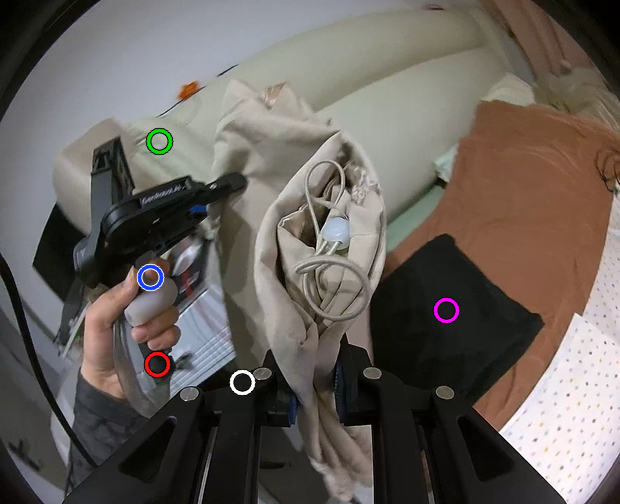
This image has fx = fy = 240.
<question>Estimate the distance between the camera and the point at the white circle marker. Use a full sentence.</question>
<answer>The depth at the point at the white circle marker is 2.9 inches.</answer>
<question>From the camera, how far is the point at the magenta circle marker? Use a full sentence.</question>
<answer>The point at the magenta circle marker has a depth from the camera of 11.2 inches.</answer>
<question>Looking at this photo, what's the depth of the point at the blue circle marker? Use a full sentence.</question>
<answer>From the viewpoint of this photo, the point at the blue circle marker is 5.3 inches away.</answer>
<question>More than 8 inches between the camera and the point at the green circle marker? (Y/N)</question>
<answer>Y</answer>
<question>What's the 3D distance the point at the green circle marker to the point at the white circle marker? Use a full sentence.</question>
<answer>The distance of the point at the green circle marker from the point at the white circle marker is about 20.8 inches.</answer>
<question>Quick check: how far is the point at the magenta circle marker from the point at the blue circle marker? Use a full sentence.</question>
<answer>The 3D distance between the point at the magenta circle marker and the point at the blue circle marker comes to 13.1 inches.</answer>
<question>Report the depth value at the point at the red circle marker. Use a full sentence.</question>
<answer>The point at the red circle marker lies at roughly 5.3 inches from the camera.</answer>
